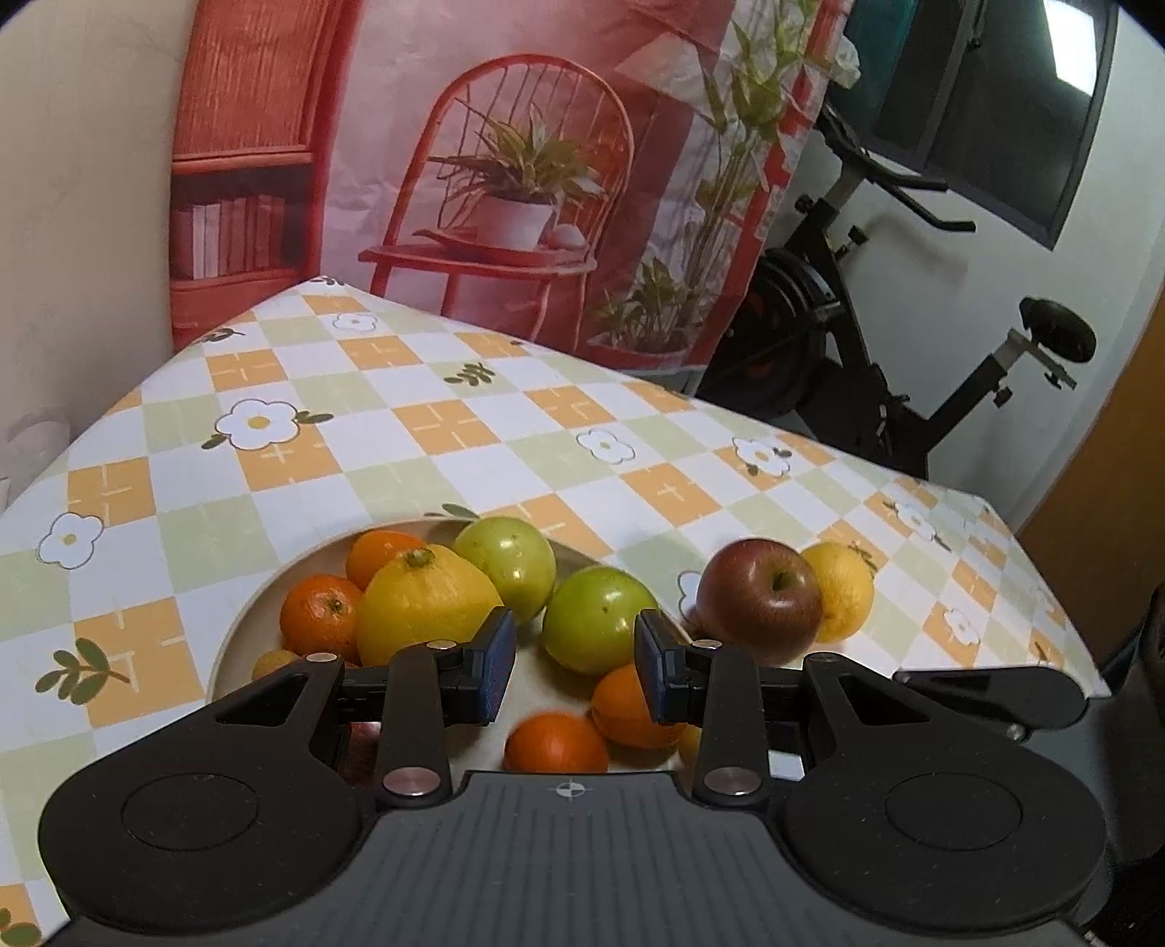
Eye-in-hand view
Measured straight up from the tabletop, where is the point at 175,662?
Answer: 0.0 cm.
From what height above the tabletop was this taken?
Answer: 19.6 cm.
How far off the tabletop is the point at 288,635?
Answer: 2.5 cm.
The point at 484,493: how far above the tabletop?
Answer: 0.0 cm.
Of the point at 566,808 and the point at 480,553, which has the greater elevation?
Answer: The point at 566,808.
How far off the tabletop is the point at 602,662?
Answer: 2.9 cm.
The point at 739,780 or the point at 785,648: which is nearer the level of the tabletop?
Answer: The point at 785,648.
